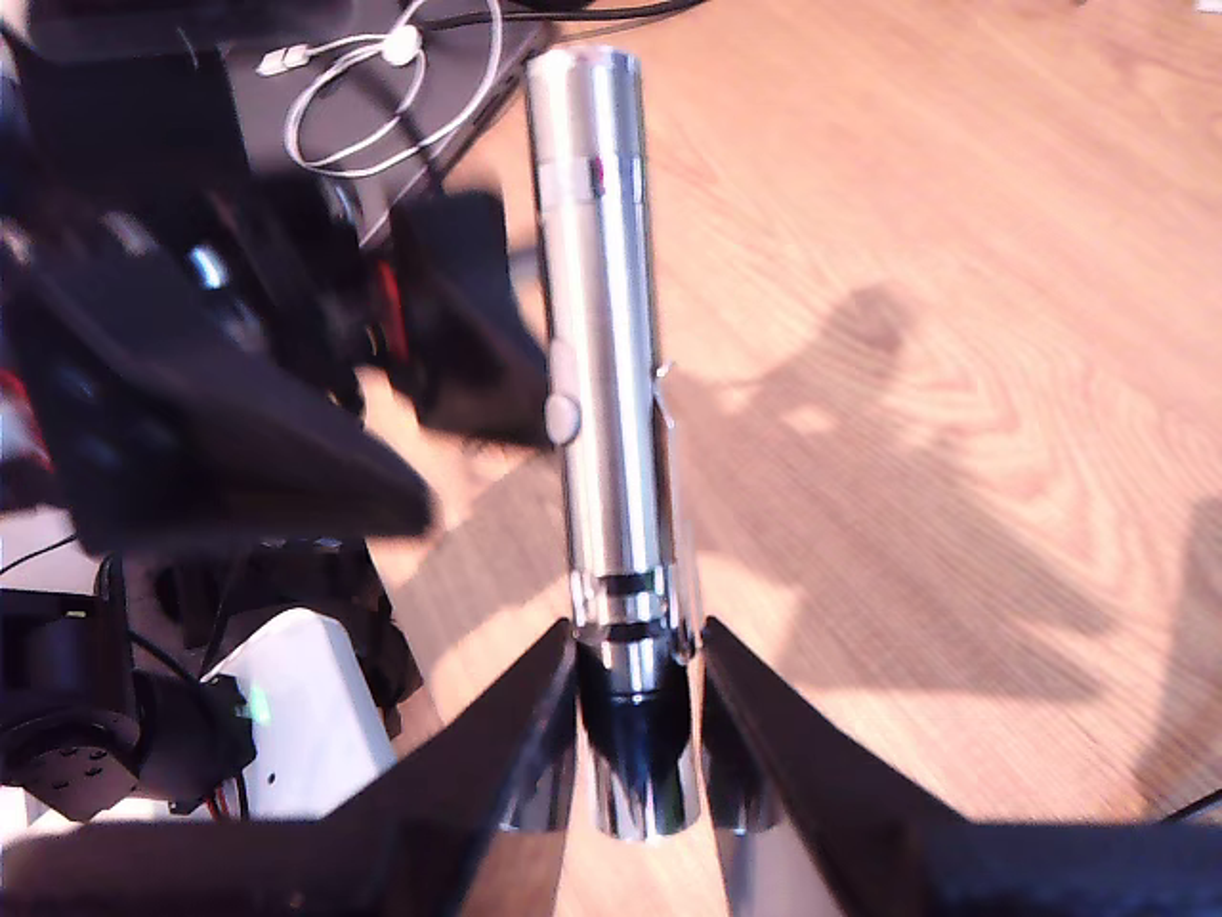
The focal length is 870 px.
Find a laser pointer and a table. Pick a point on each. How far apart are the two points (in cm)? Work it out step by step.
Laser pointer: pixel (602, 363), depth ≈ 11.5 cm
Table: pixel (953, 287), depth ≈ 39.6 cm
Offset across the image ≈ 16.6 cm
Depth offset = 39.6 − 11.5 = 28.1 cm
Straight-line distance = √(offset across the image² + depth offset²) = √(16.6² + 28.1²) = 32.6 cm
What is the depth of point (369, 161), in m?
0.594
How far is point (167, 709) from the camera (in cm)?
43.7
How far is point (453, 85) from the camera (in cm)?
58.5
